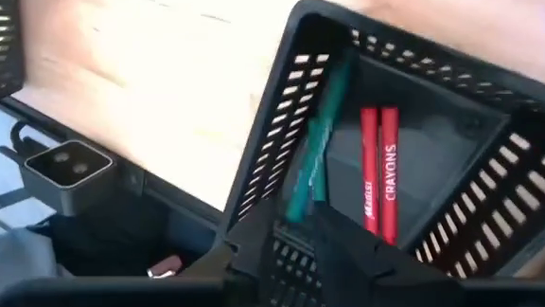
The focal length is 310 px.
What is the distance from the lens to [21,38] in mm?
230

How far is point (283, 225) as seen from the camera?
203 mm

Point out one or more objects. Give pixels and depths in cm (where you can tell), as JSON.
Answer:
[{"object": "black mesh-sided bin", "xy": [278, 111]}, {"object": "green crayon", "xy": [315, 158], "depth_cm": 17.3}]

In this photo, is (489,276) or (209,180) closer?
(489,276)

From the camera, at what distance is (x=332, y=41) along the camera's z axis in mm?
139

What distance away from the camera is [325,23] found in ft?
0.37

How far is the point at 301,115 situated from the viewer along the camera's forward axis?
0.526ft

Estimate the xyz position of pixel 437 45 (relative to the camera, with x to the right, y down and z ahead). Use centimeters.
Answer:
(5.1, -3.4, 9.6)

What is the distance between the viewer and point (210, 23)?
0.17 meters

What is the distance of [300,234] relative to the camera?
0.20m

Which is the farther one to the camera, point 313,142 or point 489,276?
point 313,142

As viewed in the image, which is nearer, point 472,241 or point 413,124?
point 472,241

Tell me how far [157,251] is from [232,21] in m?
0.20

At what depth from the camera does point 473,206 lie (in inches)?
5.58

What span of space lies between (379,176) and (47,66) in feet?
0.84

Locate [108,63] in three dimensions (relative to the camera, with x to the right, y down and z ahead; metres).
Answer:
(-0.115, -0.063, 0.212)

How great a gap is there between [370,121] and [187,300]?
5.47 inches

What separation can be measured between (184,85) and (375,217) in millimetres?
141
